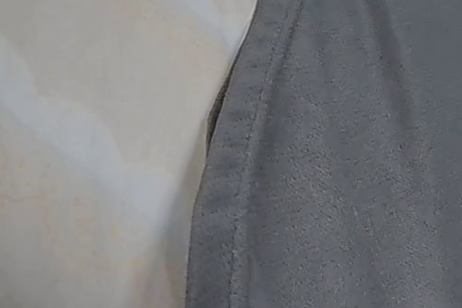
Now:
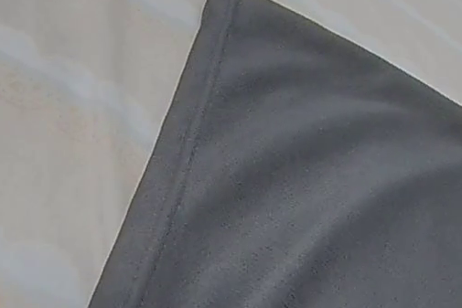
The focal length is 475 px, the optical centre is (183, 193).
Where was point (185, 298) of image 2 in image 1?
[303, 47]
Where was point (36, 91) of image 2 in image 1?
out of view
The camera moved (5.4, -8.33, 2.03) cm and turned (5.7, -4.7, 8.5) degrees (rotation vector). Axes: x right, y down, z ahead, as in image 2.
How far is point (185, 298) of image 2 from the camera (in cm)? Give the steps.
Same point in image 1: (303, 47)
Lens distortion: too large to triangulate
Depth by eye ≈ 16.1 cm
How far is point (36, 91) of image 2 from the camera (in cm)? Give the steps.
Same point in image 1: out of view, so can't triangulate
Depth by eye ≈ 18.4 cm
